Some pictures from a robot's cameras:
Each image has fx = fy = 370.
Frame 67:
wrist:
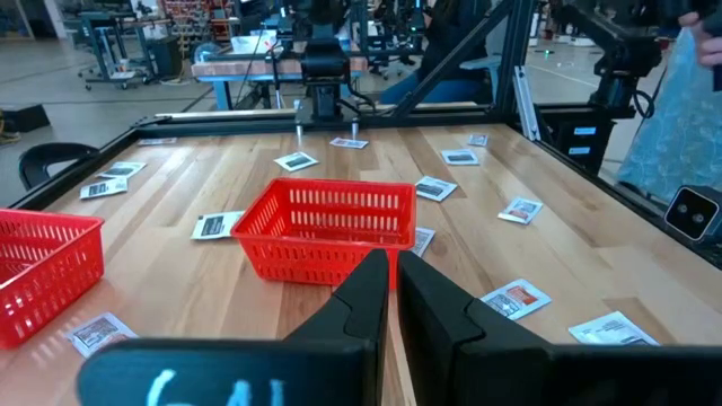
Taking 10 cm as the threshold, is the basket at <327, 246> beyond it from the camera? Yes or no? yes
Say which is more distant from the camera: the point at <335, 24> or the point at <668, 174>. Looking at the point at <335, 24> and the point at <668, 174>, the one further back is the point at <668, 174>.
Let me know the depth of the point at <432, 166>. The point at <432, 166> is at a depth of 57.2 cm.
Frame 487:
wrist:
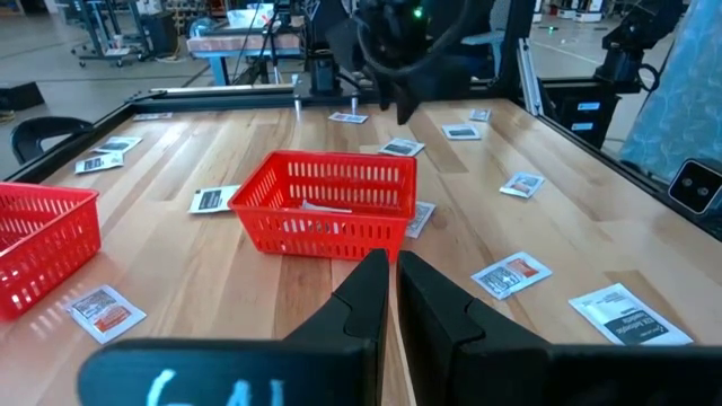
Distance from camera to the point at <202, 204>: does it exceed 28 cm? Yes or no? yes
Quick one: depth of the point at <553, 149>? From where the picture was taken, the point at <553, 149> is about 52.8 cm away.
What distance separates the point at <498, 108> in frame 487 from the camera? The camera sees the point at <498, 108> in frame 487 at a depth of 69.3 cm.
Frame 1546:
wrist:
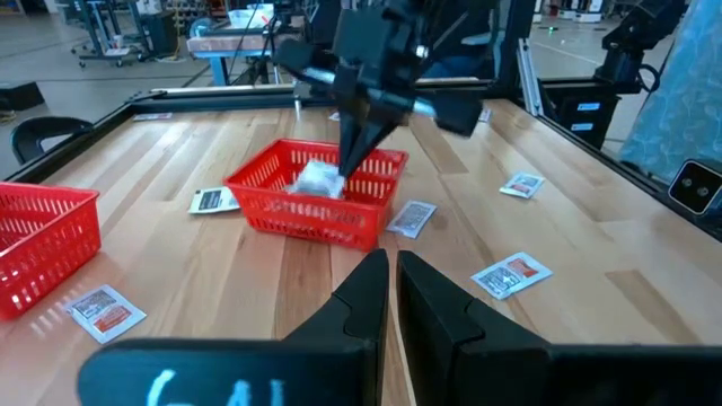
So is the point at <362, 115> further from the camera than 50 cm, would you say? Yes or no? no
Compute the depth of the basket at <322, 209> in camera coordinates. The distance between the camera and the basket at <322, 209> comes out to 32.0 cm.
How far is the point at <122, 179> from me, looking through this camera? The point at <122, 179> appears at a camera distance of 47.1 cm.
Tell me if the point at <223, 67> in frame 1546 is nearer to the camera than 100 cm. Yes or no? no
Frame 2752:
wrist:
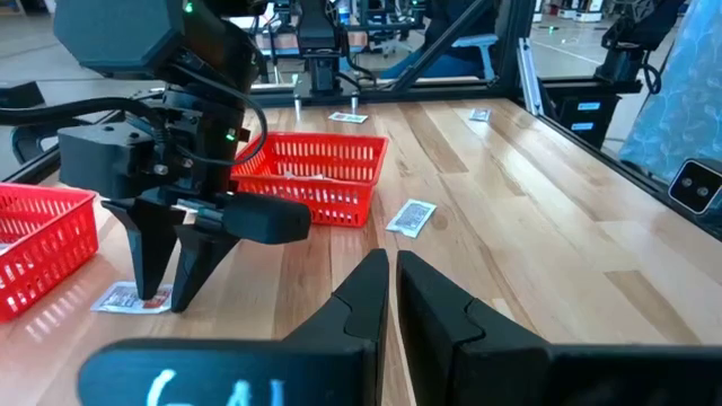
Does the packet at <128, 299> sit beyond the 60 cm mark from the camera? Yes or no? no
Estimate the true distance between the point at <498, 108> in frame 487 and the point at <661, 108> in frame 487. Taking depth into account, the point at <498, 108> in frame 487 and the point at <661, 108> in frame 487 are 160.4 cm apart.
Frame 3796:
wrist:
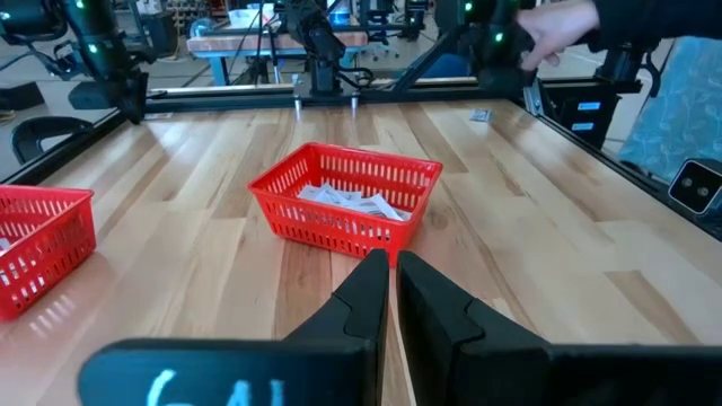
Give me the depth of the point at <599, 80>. As far as I can tell, the point at <599, 80> is 79.3 cm from the camera.
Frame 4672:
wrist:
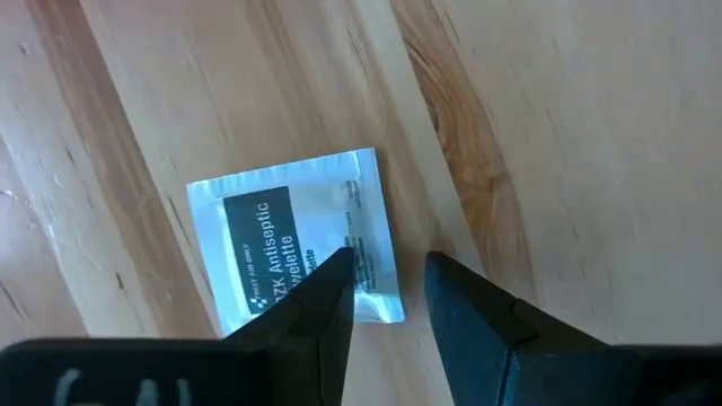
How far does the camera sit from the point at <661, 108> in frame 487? The estimated depth of the point at <661, 108> in frame 487 from the camera is 174.1 cm.
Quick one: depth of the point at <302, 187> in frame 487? From the lens, the point at <302, 187> in frame 487 is about 40.9 cm away.
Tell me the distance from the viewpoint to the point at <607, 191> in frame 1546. The distance from the camera to the point at <607, 191> in frame 1546 is 42.5 cm.
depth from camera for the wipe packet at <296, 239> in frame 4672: Measured from the camera, the wipe packet at <296, 239> in frame 4672 is 11.0 cm away.
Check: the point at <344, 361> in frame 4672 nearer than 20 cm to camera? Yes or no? yes
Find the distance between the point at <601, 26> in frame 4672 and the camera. The estimated depth of the point at <601, 26> in frame 4672 from the camera is 9.4 cm.
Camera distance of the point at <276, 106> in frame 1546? The point at <276, 106> in frame 1546 lies at roughly 71.9 cm from the camera.
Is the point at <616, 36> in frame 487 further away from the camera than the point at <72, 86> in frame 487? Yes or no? no
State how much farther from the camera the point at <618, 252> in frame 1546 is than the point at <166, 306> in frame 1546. The difference in camera distance, the point at <618, 252> in frame 1546 minus the point at <166, 306> in frame 1546, is 5.0 cm.
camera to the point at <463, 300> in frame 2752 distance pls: Looking through the camera, the point at <463, 300> in frame 2752 is about 7.3 cm away.
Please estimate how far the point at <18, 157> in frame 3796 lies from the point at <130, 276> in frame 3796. The straight-line distance between the point at <18, 157> in frame 3796 and the point at <130, 276> in frame 3796 is 42.0 cm.
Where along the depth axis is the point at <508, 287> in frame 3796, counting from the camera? The distance between the lens and the point at <508, 287> in frame 3796 is 28.7 cm.
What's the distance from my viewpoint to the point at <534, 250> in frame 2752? Looking through the camera, the point at <534, 250> in frame 2752 is about 33.4 cm away.
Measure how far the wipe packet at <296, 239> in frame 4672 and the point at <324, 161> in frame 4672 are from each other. In the real scene, the wipe packet at <296, 239> in frame 4672 and the point at <324, 161> in frame 4672 are separated by 2.5 cm, point to point.
